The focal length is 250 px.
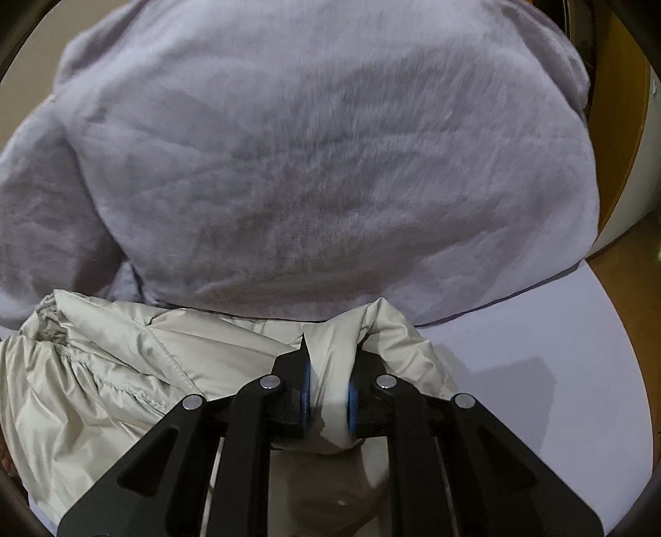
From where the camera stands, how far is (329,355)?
0.094 meters

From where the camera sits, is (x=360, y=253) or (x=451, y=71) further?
(x=360, y=253)

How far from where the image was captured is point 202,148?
0.308 ft

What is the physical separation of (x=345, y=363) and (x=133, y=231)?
0.503 feet

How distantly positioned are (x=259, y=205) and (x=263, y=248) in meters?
0.030

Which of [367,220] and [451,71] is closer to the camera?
[451,71]

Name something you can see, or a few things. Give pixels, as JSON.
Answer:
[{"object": "jacket", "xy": [103, 371]}]

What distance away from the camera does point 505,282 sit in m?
0.162

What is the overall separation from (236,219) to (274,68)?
77 mm

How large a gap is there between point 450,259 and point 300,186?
0.103 m

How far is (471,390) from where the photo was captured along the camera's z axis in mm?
135

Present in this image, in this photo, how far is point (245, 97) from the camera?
81mm

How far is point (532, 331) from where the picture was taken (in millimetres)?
147

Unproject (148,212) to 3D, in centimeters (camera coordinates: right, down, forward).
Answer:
(-10.6, -3.4, 11.8)

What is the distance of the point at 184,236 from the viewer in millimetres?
131

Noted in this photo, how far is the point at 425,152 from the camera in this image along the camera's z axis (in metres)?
0.101

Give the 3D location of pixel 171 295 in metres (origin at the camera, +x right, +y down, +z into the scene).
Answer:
(-0.130, 0.021, 0.178)

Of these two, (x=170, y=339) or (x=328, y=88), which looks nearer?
(x=328, y=88)
